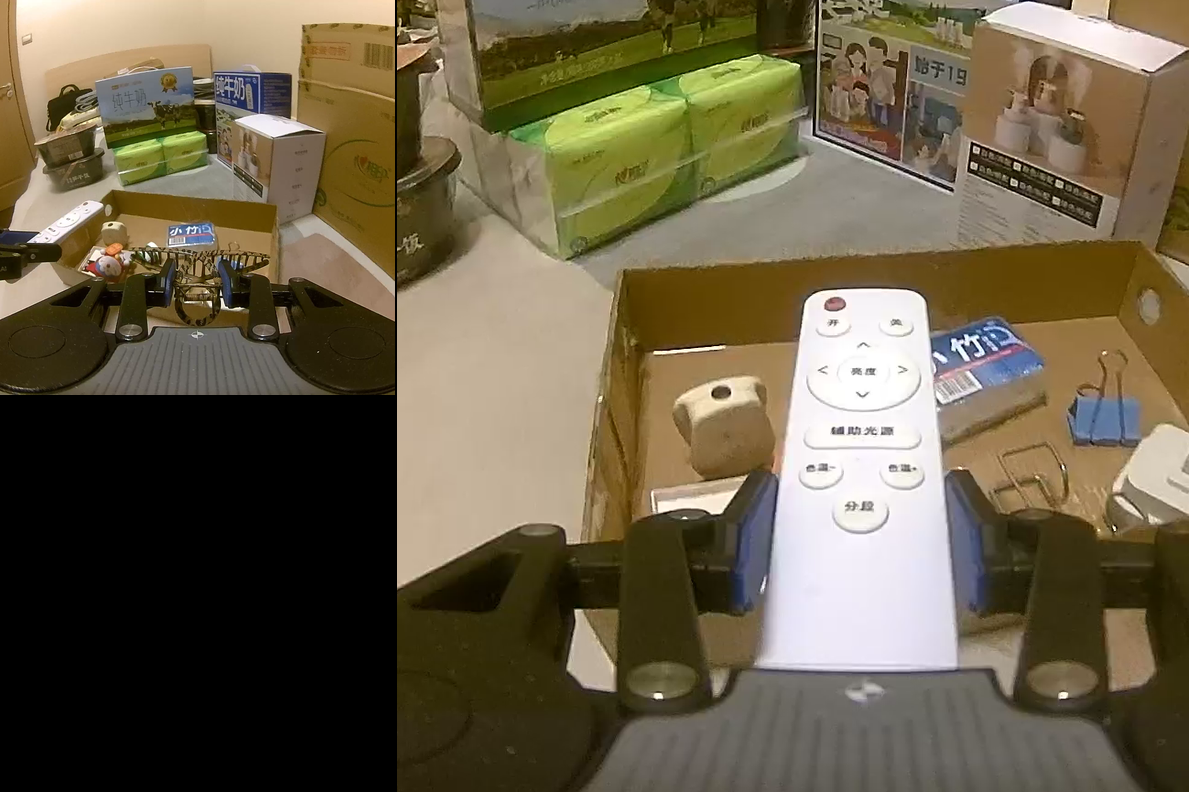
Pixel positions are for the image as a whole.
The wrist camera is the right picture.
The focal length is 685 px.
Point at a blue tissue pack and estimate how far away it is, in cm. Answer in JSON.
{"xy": [988, 371], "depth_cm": 36.3}
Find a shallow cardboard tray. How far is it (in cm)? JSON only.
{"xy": [882, 267], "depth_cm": 39.7}
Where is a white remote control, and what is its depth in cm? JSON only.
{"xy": [862, 462], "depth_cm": 14.9}
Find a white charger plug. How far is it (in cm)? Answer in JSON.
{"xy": [1180, 477], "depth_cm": 30.5}
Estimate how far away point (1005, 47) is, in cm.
41.5
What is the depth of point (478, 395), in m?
0.364
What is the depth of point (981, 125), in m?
0.459
